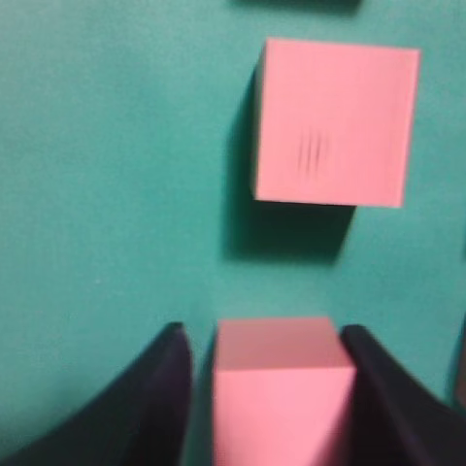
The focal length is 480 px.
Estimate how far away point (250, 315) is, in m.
0.129
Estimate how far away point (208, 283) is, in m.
0.126
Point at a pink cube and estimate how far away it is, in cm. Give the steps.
Pixel: (336, 102)
Edges: (327, 203), (340, 44)
Size in pixels = √((340 − 327)² + (203 − 44)²) = 160 px
Actual size ≈ 3.0 cm
Depth = focal length × actual size ÷ size in pixels = 480 × 3.0 ÷ 160 = 9.0 cm
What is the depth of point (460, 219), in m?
0.129
